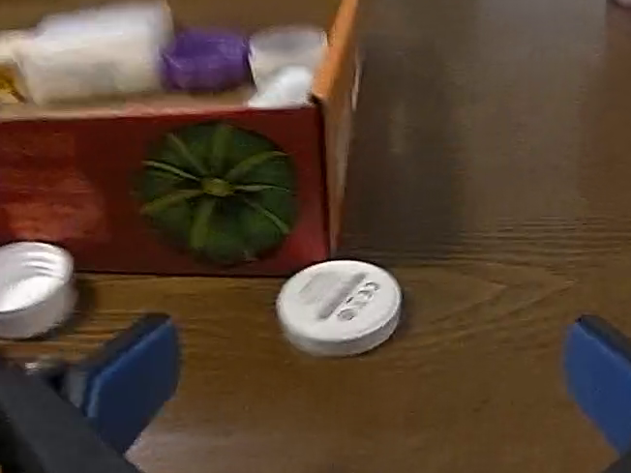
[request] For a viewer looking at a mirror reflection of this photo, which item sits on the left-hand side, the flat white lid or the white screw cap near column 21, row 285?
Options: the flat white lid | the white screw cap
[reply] the flat white lid
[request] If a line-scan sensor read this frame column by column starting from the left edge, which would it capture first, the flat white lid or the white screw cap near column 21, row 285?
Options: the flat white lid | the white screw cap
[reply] the white screw cap
